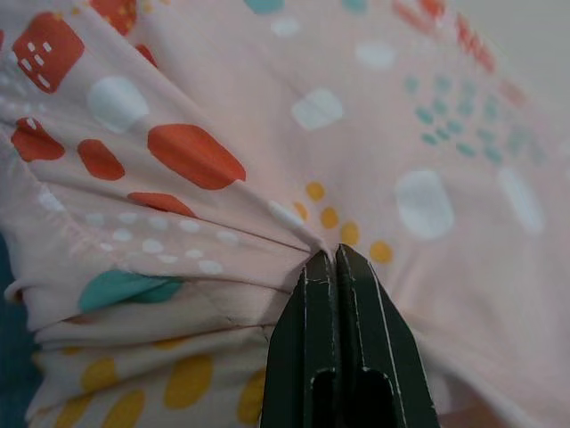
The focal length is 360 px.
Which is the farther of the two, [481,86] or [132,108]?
[481,86]

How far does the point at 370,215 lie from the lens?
0.119 m

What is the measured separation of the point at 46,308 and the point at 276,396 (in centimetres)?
7.0

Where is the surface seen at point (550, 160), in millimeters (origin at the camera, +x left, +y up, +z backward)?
(-105, 22, -144)

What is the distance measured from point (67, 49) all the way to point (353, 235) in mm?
115

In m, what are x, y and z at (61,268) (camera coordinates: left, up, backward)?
(0.063, -0.015, -0.100)

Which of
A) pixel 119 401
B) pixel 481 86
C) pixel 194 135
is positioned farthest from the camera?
pixel 481 86

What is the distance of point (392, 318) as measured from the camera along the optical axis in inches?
3.01

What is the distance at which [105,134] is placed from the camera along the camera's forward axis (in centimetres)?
11.6

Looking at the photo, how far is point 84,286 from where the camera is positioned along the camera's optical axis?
0.096 metres

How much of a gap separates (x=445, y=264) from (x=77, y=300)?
10.7 centimetres

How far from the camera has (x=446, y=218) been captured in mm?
121

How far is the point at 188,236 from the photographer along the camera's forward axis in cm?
10.5

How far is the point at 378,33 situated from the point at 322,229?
9.1cm

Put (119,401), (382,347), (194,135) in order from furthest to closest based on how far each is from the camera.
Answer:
(194,135)
(119,401)
(382,347)

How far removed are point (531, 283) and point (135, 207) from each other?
5.00 inches

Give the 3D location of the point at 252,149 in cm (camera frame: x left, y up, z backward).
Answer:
(1.2, 2.2, -12.0)

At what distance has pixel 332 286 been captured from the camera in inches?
3.40

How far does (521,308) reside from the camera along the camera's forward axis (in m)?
0.111

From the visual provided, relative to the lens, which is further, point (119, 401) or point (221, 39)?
point (221, 39)

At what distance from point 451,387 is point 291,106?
99 mm

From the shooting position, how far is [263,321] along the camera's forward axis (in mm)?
97

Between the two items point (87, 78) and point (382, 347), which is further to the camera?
point (87, 78)
